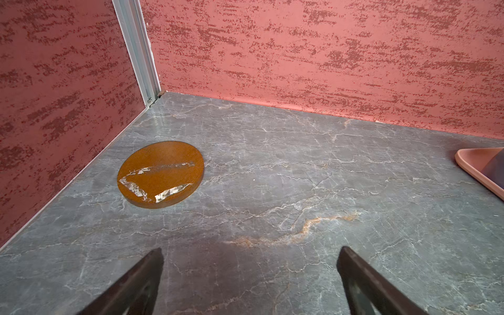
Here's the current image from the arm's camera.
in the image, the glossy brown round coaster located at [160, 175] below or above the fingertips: above
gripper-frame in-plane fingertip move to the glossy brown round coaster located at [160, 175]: 11.9 cm to the left, then 4.1 cm down
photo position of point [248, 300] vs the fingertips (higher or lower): lower
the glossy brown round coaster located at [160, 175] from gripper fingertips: 19.0 cm
